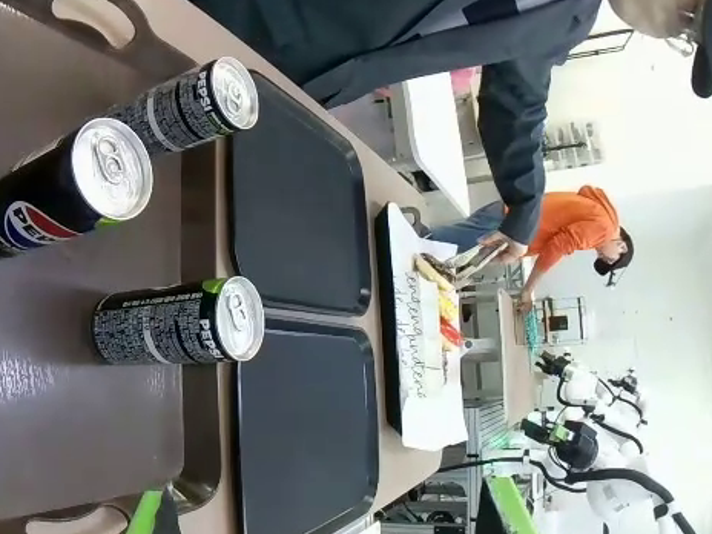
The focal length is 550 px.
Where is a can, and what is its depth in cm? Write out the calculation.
Location: (181, 324)
Edge pixels: (175, 286), (181, 364)
Size in pixels = √((181 - 175)² + (364 - 286)²) = 78 px
Real size ≈ 4.9 cm
Distance from the camera = focal length × real size / size in pixels = 550 × 4.9 / 78 = 34.6 cm
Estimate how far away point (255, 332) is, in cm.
34.4
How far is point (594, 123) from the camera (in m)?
2.738
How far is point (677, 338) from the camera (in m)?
3.048
